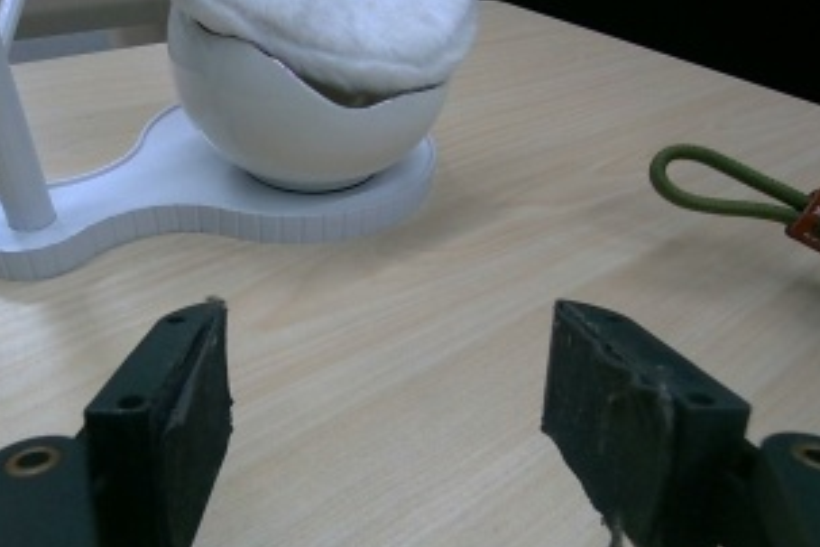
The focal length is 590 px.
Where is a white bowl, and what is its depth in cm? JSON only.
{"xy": [309, 142], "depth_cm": 24.6}
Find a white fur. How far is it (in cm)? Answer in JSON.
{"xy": [374, 36], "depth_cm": 23.4}
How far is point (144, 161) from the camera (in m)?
0.306
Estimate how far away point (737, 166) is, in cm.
26.7
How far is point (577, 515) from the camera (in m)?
0.179
